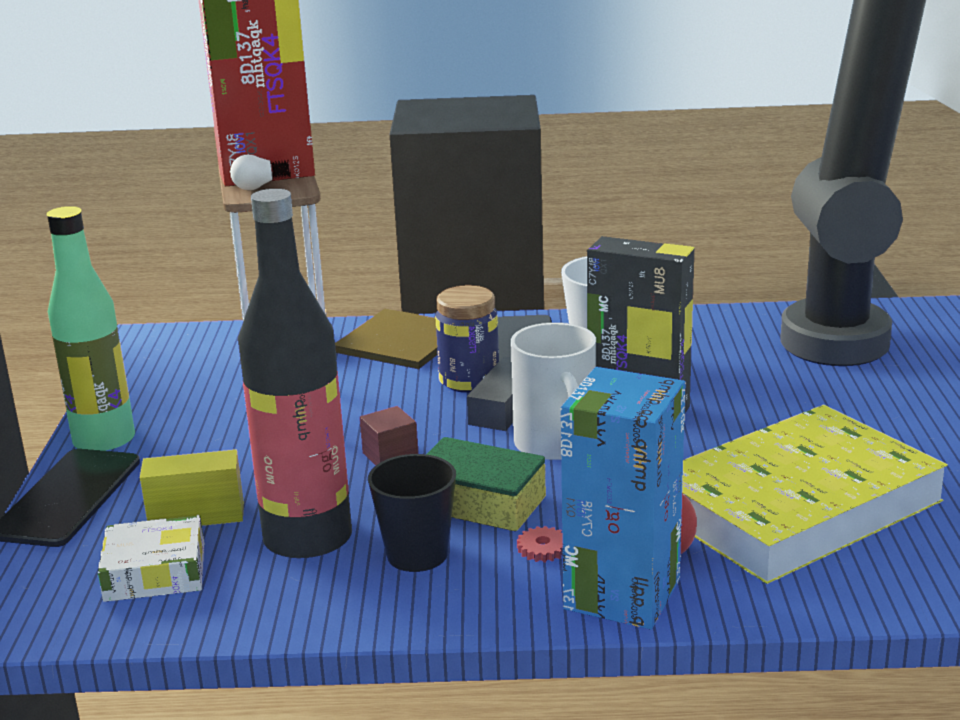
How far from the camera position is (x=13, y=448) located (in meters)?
1.63

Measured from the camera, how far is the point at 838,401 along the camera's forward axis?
133.6cm

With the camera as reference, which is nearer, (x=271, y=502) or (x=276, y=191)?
(x=276, y=191)

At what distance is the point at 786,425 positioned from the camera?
4.005 ft

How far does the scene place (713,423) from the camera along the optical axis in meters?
1.30

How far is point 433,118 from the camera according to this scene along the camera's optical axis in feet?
8.89

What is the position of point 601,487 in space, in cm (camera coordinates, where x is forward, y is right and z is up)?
(98.0, 8.8, -9.2)

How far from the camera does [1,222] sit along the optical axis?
15.336 ft

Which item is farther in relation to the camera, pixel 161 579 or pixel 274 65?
pixel 274 65

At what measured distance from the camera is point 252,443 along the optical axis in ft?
3.60

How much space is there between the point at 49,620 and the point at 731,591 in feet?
1.74

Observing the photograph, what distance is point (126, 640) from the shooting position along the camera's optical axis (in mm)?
1027

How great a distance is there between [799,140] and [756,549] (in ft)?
14.32

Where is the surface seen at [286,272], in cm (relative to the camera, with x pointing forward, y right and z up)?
(103.8, -14.8, 6.7)

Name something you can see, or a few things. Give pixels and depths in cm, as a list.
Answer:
- bottle (86,341): 125.4 cm

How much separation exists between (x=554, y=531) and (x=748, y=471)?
17.4 cm

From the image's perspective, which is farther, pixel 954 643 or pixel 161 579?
pixel 161 579

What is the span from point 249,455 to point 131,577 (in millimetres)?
236
